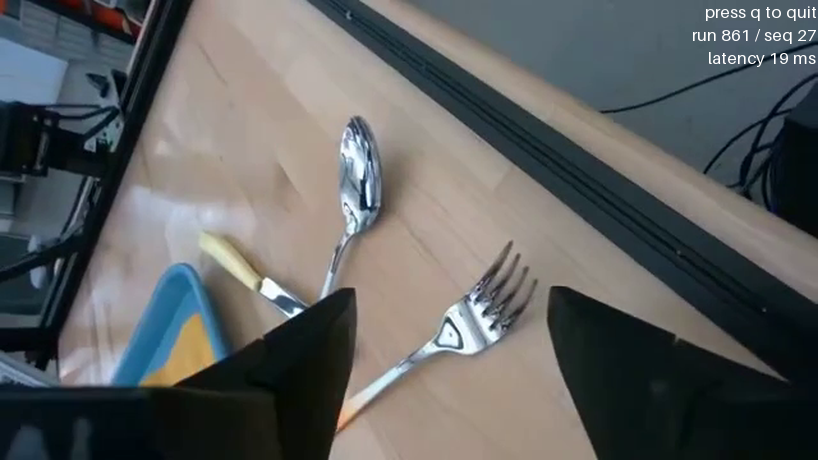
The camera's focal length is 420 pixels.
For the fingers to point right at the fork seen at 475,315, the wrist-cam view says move down.
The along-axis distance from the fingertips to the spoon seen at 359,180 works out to 13 centimeters.
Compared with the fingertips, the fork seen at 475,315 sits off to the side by 2 centimeters right.
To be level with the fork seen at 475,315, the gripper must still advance 7 centimeters.
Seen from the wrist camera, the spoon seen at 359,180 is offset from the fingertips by 4 centimeters left.
